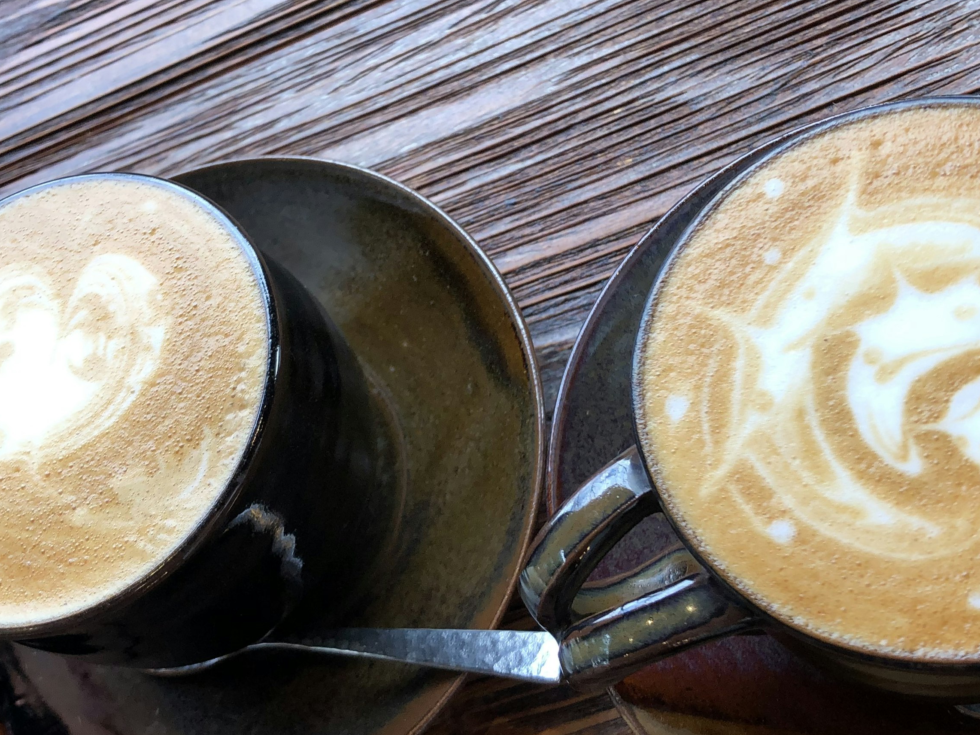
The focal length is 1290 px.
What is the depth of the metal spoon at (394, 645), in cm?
23.1
